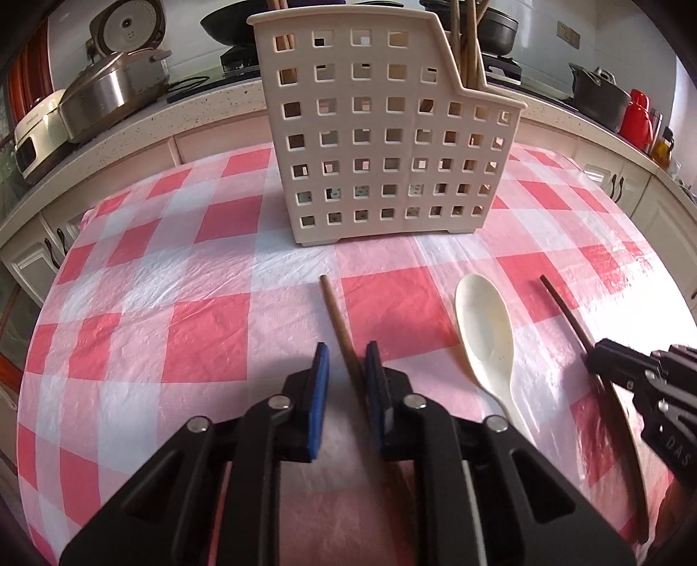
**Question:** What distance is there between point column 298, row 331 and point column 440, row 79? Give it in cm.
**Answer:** They're about 15.2 cm apart.

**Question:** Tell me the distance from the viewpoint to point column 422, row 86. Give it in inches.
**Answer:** The camera is 4.0 in from point column 422, row 86.

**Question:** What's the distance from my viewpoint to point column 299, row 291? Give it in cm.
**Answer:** Maybe 15.8 cm.

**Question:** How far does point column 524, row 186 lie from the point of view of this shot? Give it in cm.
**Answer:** I'd estimate 24.6 cm.

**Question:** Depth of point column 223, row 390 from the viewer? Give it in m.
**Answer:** Depth: 0.120 m.

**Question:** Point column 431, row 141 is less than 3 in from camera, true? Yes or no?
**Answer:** no

